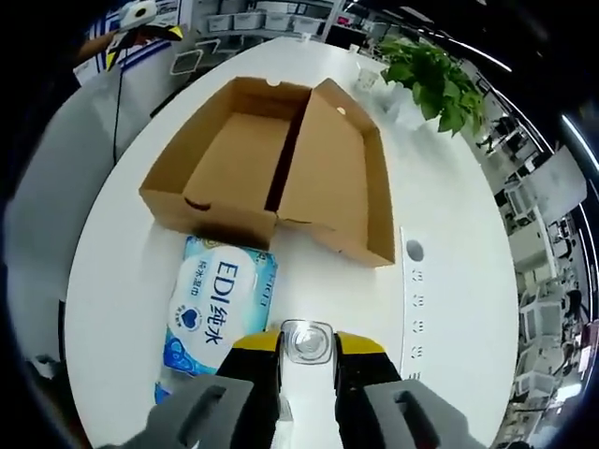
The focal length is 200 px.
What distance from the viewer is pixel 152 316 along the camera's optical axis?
174mm

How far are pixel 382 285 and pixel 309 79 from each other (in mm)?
627

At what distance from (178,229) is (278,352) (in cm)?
21.7

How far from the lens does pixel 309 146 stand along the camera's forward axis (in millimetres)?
222

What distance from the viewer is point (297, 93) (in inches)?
11.55

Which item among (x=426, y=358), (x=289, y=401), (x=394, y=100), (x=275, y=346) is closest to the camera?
(x=275, y=346)

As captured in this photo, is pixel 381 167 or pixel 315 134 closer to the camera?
pixel 315 134

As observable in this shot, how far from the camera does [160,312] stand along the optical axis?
17.9cm

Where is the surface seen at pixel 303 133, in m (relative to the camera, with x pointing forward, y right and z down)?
(0.220, -0.007, -0.133)

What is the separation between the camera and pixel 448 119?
13.72 inches

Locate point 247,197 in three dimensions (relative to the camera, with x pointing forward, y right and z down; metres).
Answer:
(0.265, -0.087, -0.060)

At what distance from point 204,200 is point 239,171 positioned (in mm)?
137

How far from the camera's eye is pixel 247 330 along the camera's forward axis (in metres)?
0.15

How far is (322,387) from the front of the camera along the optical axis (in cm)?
19.5

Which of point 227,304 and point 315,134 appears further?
point 315,134

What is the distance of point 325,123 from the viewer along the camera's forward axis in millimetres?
267

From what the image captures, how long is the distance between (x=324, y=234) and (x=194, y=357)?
15.9cm
